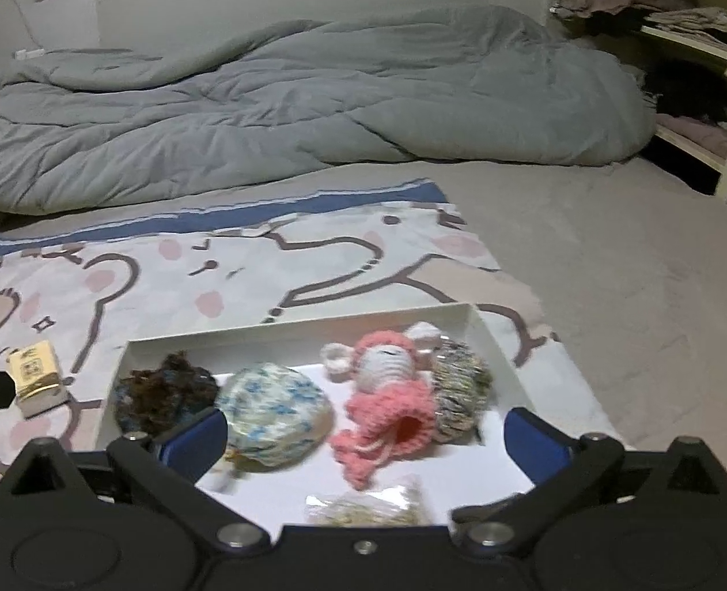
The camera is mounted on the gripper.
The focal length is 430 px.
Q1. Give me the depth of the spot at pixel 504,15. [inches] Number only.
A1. 37.6

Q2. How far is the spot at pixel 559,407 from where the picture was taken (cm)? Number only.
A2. 33.1

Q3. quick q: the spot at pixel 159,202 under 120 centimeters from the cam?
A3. yes

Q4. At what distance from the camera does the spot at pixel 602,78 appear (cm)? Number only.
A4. 82.3

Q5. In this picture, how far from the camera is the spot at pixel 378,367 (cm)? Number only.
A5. 32.2

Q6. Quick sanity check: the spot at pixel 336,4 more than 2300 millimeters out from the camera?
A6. no

